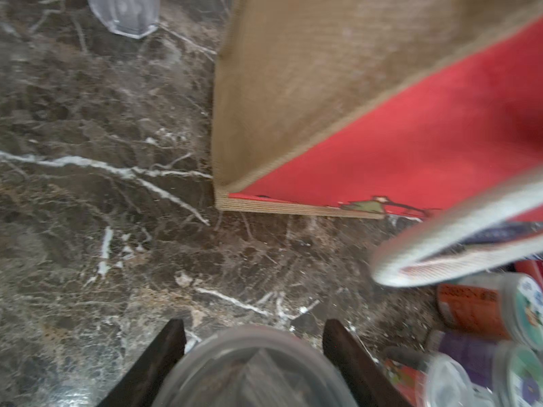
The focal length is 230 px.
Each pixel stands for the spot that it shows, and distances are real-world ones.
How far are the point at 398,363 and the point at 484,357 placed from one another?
97mm

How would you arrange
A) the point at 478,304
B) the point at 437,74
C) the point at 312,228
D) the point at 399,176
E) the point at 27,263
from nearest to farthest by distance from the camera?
the point at 437,74 < the point at 399,176 < the point at 27,263 < the point at 312,228 < the point at 478,304

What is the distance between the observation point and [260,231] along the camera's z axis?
10.26 inches

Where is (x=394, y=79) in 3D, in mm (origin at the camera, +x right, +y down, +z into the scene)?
(41, -39, 80)

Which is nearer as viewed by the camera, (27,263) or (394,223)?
(27,263)

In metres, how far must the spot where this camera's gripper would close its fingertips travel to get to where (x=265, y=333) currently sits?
0.015

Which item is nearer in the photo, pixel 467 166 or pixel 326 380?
pixel 326 380

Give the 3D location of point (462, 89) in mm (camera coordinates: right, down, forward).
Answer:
(59, -34, 77)

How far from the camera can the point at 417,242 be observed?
104 mm

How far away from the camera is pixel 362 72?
8.9 centimetres

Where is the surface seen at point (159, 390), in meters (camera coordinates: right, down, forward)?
(-0.035, 0.055, 0.069)

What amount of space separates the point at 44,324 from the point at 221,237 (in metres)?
0.154

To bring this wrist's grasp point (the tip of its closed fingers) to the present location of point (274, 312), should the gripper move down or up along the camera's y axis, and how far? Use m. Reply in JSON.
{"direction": "down", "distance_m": 0.060}

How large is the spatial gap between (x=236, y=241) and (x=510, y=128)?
20.9 centimetres

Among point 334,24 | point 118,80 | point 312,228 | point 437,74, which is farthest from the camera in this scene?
point 312,228

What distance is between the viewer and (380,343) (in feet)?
0.996

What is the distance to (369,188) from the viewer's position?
153mm

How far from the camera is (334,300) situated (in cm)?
28.6

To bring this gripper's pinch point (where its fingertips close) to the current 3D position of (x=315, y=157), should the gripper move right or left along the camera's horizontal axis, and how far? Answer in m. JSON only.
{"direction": "right", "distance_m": 0.032}

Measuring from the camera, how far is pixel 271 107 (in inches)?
5.33

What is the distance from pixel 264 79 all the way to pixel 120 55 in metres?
0.195

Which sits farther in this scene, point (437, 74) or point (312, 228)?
point (312, 228)

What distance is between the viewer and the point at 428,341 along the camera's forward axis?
1.111ft

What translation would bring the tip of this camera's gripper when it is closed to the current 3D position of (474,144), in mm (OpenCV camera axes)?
(89, -72, 4)

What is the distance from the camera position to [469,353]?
0.296 metres

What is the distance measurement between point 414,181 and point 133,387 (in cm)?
15.3

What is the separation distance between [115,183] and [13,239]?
0.082m
